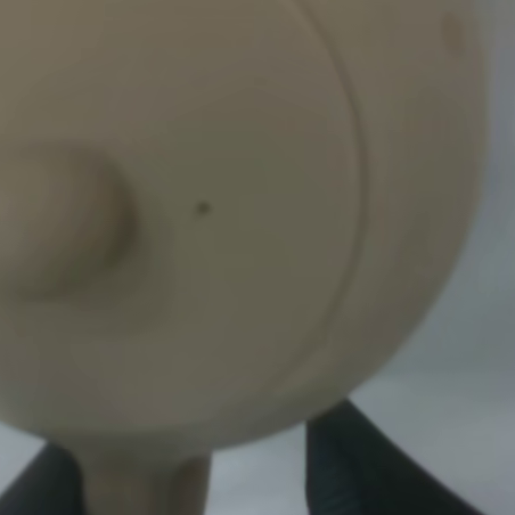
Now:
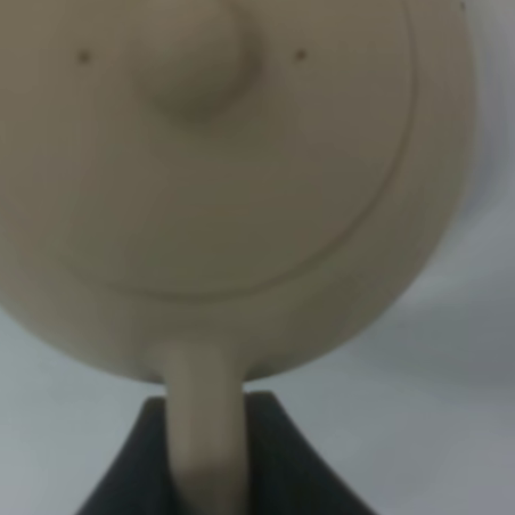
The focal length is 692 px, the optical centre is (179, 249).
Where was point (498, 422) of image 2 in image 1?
[492, 393]
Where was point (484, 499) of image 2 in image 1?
[470, 466]
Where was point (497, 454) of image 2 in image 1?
[488, 424]
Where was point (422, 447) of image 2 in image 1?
[409, 417]
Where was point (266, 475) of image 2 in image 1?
on the gripper
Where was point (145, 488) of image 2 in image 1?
on the gripper
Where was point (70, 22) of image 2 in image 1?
out of view
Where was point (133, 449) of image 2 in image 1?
on the gripper
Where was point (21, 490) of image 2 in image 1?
out of view
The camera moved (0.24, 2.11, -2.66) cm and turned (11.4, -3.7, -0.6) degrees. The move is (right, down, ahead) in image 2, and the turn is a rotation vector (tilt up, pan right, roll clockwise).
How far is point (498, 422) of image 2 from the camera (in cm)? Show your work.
Match in image 1: (492, 393)
Lens distortion: small
Without the rotation = (492, 393) rotated by (-11.4, 3.7, 0.6) degrees = (569, 557)
Shift in y = 557 − 422 = 135 px
Pixels from centre = 557 − 249 = 308 px
Depth = (focal length × move down − pixels from centre × move ahead) / shift = (692 × 2.11 − 308 × (-2.66)) / 135 = (1460.12 − (-819.28)) / 135 = 2279.4 / 135 = 16.9 cm
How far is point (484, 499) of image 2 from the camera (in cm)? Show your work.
Match in image 1: (470, 466)
Lens distortion: small
Without the rotation = (470, 466) rotated by (-11.4, 3.7, 0.6) degrees = (551, 644)
Shift in y = 644 − 499 = 145 px
Pixels from centre = 644 − 249 = 395 px
Depth = (focal length × move down − pixels from centre × move ahead) / shift = (692 × 2.11 − 395 × (-2.66)) / 145 = (1460.12 − (-1050.7)) / 145 = 2510.82 / 145 = 17.3 cm
